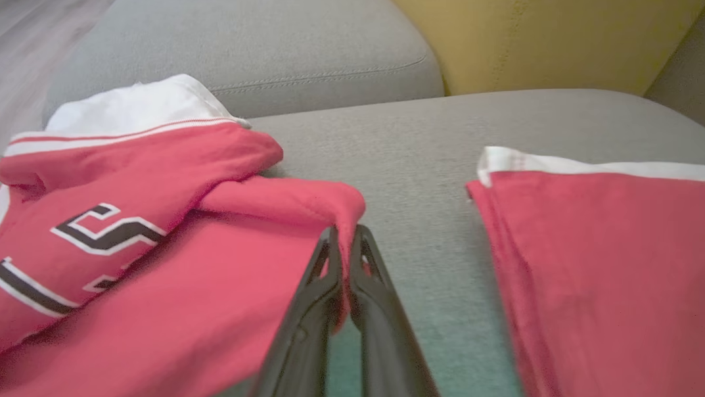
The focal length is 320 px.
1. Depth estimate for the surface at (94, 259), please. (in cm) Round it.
12 cm
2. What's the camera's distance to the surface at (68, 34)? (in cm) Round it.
143 cm
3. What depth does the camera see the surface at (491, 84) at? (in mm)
444 mm
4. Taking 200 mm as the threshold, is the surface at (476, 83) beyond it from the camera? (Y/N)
Y
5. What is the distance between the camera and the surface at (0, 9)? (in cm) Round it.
178 cm
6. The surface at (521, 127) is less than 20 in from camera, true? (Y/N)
Y
